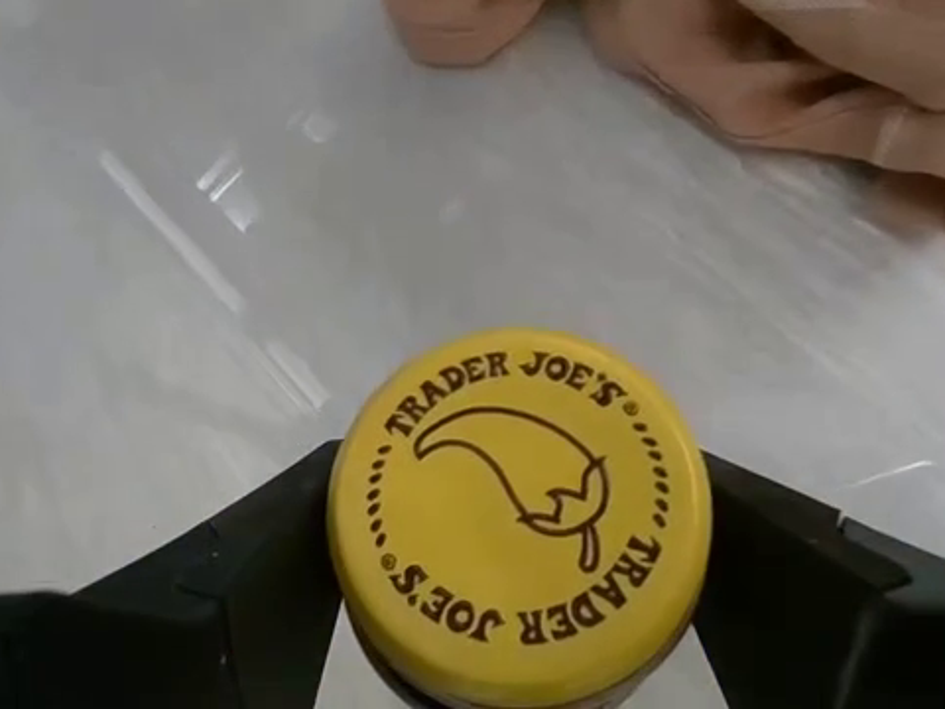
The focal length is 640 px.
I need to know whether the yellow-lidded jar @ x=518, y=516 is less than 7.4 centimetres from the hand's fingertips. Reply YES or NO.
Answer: YES
